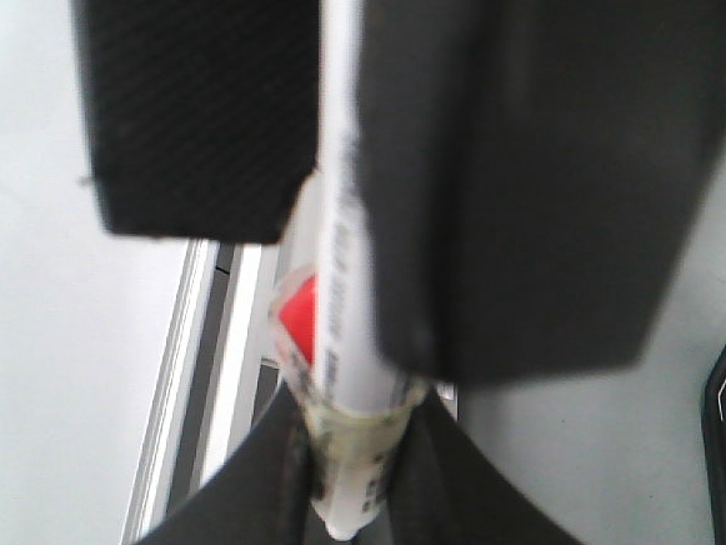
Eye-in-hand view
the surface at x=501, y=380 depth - 73 mm
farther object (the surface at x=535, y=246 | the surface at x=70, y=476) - the surface at x=70, y=476
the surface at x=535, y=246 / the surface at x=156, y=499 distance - 255 mm
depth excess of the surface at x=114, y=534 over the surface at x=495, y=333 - 189 mm
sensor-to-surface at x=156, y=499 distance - 272 mm
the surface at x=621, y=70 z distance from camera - 50 mm
